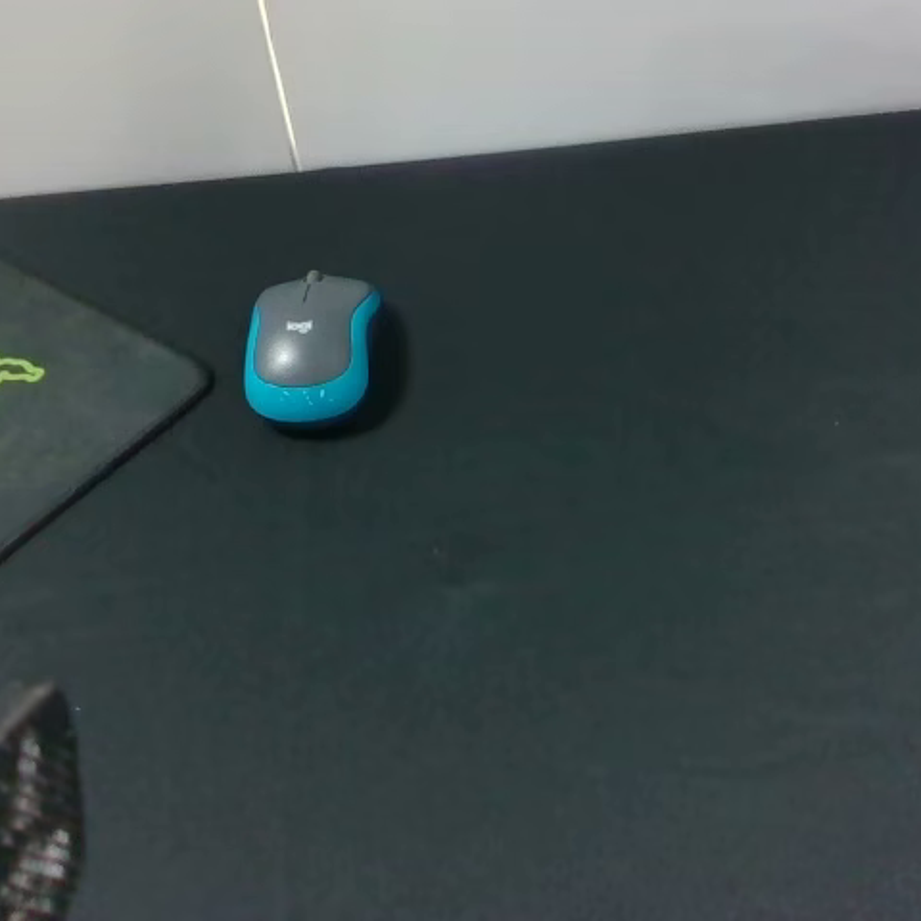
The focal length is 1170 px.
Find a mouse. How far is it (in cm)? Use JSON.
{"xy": [307, 354], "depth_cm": 49.5}
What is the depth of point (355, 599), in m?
0.444
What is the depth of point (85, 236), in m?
0.622
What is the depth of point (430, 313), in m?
0.558
